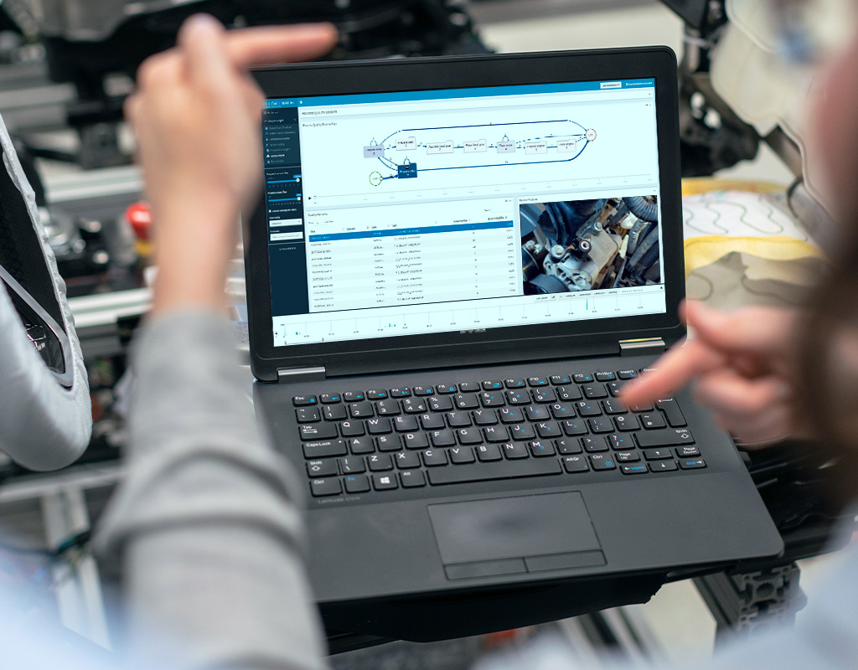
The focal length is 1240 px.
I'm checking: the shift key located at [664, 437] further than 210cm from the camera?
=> Nope
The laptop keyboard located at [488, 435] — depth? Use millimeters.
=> 862mm
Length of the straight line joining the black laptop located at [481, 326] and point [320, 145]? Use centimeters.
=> 17.8cm
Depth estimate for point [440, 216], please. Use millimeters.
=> 900mm
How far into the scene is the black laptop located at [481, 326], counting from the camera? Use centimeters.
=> 91.9cm
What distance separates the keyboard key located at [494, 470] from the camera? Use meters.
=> 0.841m
